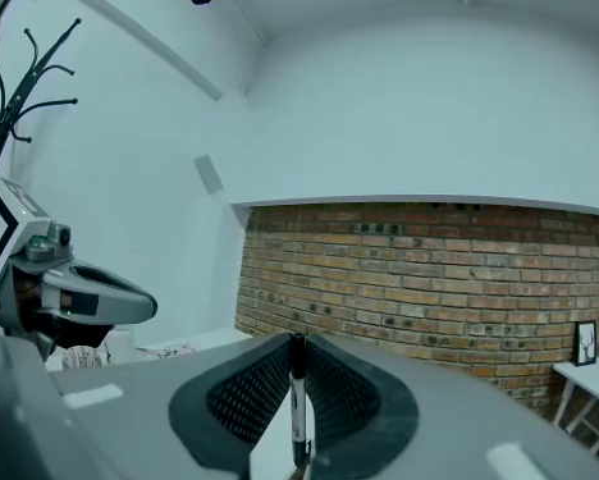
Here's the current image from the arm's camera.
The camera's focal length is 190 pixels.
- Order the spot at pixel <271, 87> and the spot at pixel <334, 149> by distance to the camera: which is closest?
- The spot at pixel <334, 149>.
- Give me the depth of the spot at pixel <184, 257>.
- 94.3 centimetres.
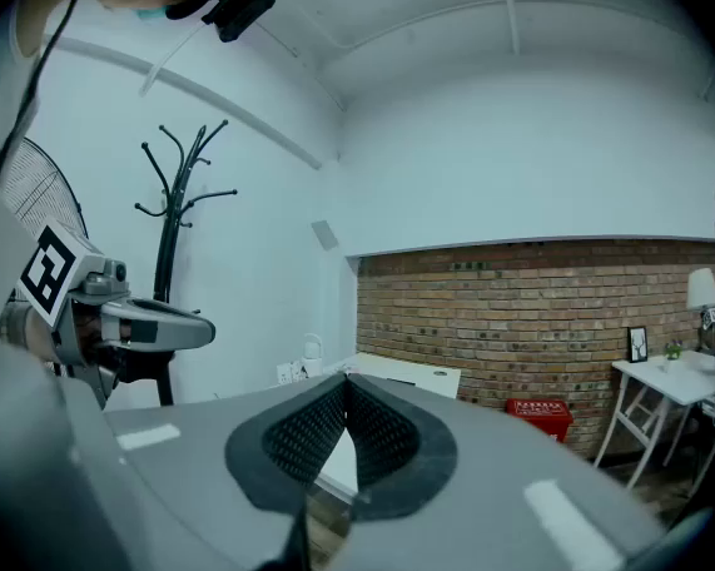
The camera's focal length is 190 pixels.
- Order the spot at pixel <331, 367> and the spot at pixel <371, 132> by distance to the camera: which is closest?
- The spot at pixel <331, 367>.
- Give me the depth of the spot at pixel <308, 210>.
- 120.0 centimetres.
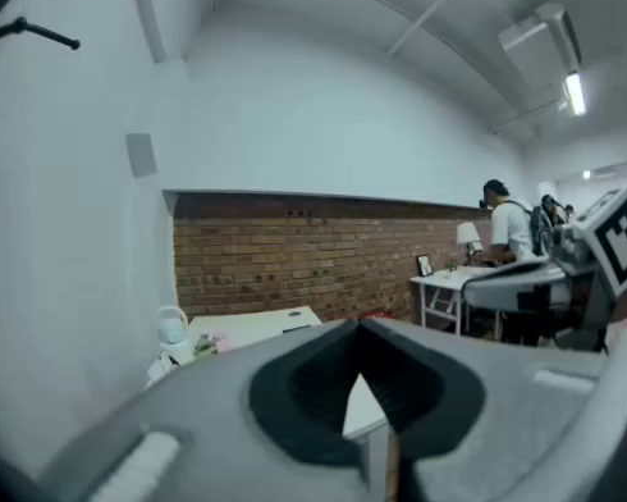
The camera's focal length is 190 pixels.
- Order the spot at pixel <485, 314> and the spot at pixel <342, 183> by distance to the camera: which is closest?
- The spot at pixel <342, 183>.
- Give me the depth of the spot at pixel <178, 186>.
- 88.5 centimetres.
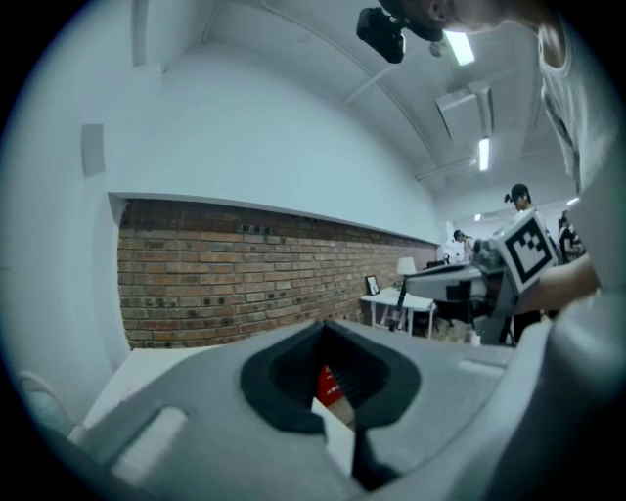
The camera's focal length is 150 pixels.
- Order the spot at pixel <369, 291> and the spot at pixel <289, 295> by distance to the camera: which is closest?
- The spot at pixel <289, 295>.
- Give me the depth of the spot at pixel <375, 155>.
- 150.7 centimetres.
